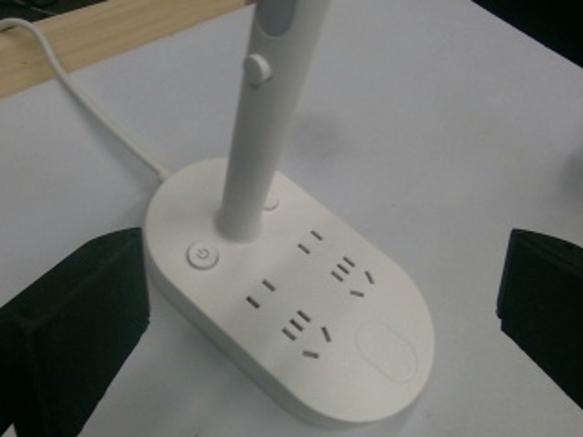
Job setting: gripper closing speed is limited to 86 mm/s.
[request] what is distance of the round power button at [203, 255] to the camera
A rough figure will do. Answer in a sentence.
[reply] The round power button at [203, 255] sits 20 cm from the camera.
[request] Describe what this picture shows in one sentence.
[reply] A white device with a rounded base, power sockets, buttons and a tall post sits on a pale tabletop between two dark gripper fingers.
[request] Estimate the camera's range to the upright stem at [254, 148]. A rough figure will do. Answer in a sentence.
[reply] The upright stem at [254, 148] lies at roughly 16 cm from the camera.
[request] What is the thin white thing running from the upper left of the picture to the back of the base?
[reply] A power cable
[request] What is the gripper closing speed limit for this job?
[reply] The gripper closing speed is limited to 86 mm/s.
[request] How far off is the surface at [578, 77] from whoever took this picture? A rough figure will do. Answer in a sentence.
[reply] Along the camera's viewing axis, the surface at [578, 77] is 47 cm out.
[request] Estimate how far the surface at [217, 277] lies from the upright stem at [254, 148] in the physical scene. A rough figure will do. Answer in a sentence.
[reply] distance from the upright stem at [254, 148] to the surface at [217, 277] is roughly 8 cm
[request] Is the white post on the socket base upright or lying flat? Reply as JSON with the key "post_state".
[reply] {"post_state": "upright"}
